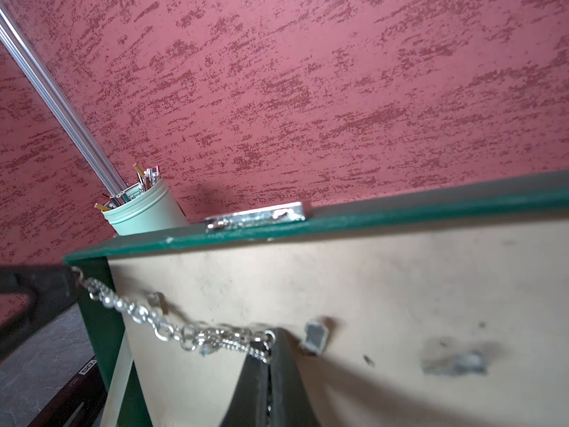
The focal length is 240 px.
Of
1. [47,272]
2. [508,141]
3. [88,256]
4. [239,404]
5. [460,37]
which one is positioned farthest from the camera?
[508,141]

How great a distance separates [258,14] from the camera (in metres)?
0.333

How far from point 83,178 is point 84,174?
11 millimetres

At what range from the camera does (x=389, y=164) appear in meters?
0.405

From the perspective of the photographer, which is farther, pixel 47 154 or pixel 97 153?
pixel 97 153

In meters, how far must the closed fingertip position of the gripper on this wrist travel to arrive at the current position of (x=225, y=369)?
0.028

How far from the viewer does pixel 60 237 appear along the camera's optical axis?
534 mm

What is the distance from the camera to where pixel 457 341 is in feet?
0.223

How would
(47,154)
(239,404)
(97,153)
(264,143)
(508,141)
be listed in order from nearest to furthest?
(239,404), (508,141), (264,143), (47,154), (97,153)

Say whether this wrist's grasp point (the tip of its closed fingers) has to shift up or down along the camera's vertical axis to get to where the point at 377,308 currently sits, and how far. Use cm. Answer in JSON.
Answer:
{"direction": "up", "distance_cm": 2.2}

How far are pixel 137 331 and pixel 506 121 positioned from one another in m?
0.455

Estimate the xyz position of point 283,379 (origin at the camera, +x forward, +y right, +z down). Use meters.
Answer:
(0.070, -0.001, 0.045)

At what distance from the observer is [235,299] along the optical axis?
9.7cm

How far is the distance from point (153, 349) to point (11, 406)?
1.363 feet

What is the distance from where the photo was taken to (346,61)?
338 millimetres

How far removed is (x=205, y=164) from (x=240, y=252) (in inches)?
18.63

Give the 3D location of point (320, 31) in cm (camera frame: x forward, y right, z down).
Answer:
(32.7, 4.7, -23.1)

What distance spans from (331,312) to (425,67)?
14.07 inches

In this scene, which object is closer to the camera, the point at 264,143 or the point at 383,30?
the point at 383,30

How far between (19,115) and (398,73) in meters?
0.755

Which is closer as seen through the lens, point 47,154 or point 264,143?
point 264,143

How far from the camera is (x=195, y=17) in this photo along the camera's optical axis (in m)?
0.357

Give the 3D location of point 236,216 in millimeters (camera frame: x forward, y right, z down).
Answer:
(67, -14, 1)

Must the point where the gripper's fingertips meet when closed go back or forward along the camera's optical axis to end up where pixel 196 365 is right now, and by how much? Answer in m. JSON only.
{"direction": "forward", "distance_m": 0.018}

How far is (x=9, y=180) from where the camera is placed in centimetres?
46.0

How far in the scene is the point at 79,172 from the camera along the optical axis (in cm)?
57.7

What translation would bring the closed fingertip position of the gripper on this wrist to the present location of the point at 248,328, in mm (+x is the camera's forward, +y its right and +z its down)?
(2, -8, -5)
